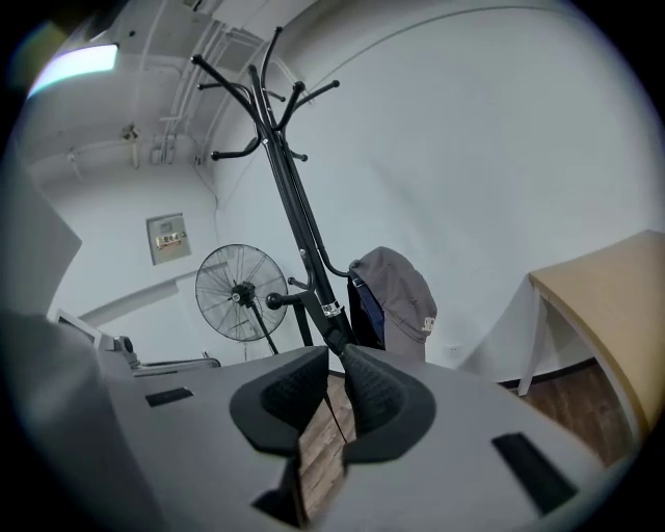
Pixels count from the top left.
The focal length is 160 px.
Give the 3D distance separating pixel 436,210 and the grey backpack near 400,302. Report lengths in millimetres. 559
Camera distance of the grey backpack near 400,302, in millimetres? 272
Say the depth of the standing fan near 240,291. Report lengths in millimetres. 1217
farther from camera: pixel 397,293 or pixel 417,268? pixel 417,268
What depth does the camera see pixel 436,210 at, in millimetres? 594
